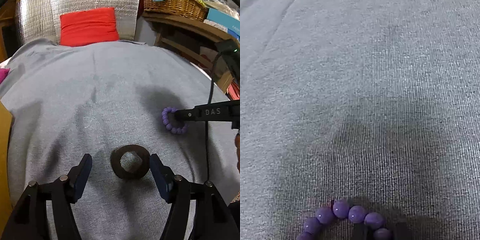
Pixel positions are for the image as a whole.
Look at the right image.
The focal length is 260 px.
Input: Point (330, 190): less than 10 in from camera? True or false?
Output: true
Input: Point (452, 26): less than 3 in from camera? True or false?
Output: false
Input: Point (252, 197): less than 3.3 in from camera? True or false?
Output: false
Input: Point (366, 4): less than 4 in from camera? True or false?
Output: false
